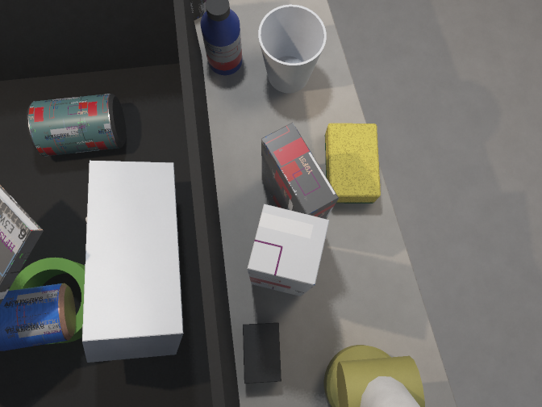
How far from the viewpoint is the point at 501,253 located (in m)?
1.40

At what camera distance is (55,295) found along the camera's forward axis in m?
0.57

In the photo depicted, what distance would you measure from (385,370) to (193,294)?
0.901 feet

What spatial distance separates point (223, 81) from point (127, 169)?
8.89 inches

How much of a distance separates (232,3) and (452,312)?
1005 millimetres

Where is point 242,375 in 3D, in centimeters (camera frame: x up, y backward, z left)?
(-22.6, -66.1, 3.7)

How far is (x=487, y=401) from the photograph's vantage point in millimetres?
1308

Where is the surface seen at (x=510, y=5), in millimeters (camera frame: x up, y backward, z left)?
(638, -1594, -773)

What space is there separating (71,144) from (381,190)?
431 mm

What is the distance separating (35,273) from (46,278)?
0.122 ft

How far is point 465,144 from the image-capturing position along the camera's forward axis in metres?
1.48

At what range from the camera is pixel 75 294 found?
0.68 meters

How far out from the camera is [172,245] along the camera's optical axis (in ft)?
1.91

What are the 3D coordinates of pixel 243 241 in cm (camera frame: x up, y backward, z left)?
(-5.3, -70.3, 3.7)

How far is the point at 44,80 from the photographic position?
2.467 feet

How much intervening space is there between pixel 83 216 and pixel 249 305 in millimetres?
261

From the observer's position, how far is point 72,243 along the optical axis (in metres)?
0.70

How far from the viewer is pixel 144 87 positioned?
752 mm
